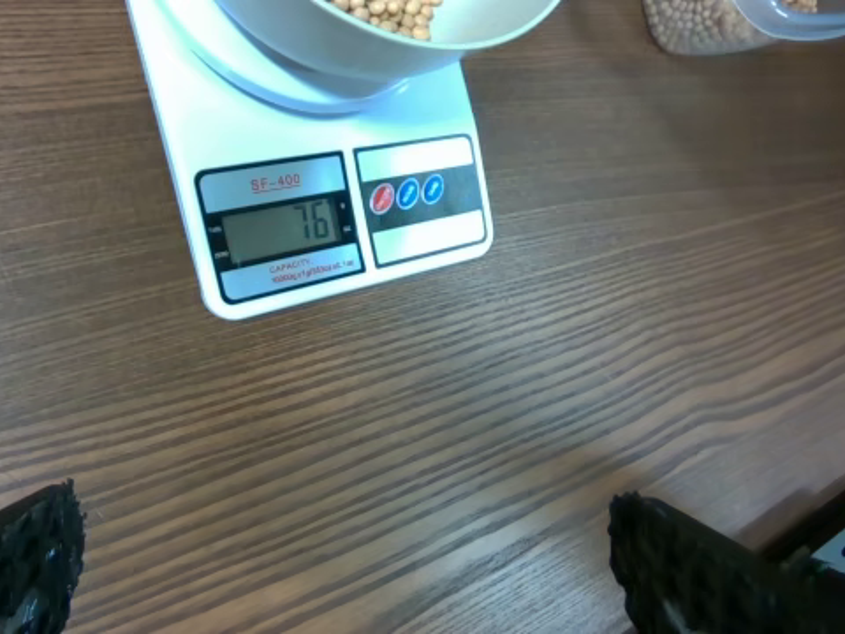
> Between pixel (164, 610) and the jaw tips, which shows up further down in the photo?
In the photo, pixel (164, 610) appears further down.
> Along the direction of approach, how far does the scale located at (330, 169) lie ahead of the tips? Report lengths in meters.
About 0.185 m along the axis.
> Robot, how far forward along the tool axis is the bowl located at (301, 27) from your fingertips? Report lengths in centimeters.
That'd be 13.6 cm.
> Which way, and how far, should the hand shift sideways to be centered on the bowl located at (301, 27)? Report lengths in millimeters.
19 mm to the left, roughly.
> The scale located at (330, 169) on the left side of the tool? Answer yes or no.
yes
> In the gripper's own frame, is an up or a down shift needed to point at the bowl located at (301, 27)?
To aim directly at the bowl located at (301, 27), the end effector must shift, in its own frame, up.
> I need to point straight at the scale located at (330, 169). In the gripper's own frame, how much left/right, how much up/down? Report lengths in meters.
It's 0.014 m to the left and 0.020 m up in the gripper's frame.
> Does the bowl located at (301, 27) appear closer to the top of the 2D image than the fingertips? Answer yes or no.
Yes.
